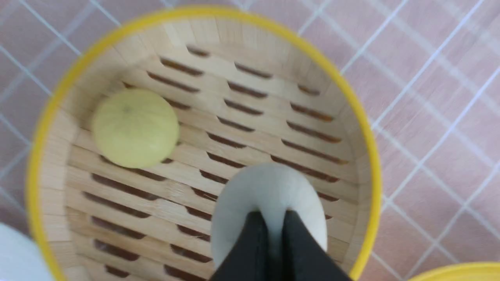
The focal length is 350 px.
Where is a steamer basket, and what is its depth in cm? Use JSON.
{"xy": [261, 98], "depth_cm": 27.4}
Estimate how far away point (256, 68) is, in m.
0.274
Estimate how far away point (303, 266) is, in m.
0.081
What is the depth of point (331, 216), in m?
0.254
